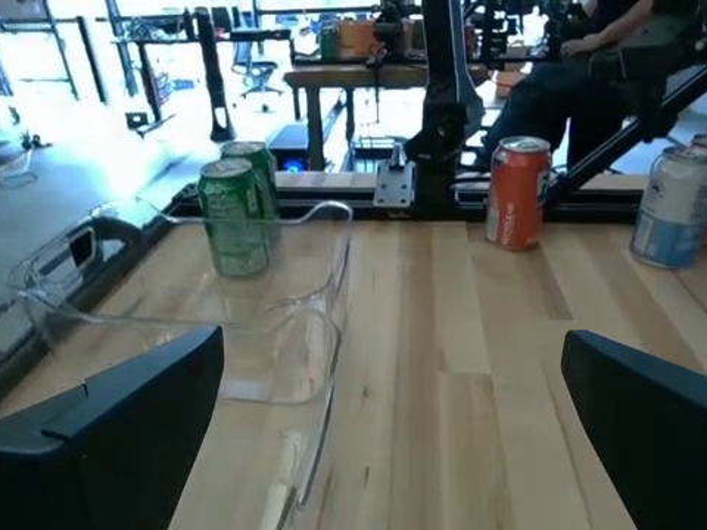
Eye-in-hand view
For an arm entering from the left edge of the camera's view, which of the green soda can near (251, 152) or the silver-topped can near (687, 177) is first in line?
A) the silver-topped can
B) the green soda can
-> B)
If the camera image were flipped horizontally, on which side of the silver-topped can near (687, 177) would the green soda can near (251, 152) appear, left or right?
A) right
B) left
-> A)
